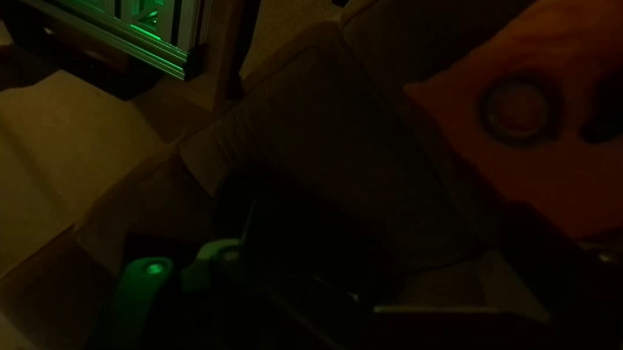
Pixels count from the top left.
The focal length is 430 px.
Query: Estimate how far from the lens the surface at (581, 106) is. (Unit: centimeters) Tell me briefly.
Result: Roughly 58.0 cm from the viewpoint.
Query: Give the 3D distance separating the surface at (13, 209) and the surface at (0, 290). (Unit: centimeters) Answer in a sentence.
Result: It comes to 133.0 cm.
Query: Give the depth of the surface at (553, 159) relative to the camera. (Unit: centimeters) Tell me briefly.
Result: Roughly 64.5 cm from the viewpoint.
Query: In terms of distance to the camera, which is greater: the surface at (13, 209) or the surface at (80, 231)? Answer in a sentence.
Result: The surface at (13, 209) is the farther one.
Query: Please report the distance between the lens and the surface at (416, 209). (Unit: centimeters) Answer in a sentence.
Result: The camera is 92.5 cm from the surface at (416, 209).
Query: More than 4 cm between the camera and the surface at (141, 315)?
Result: Yes
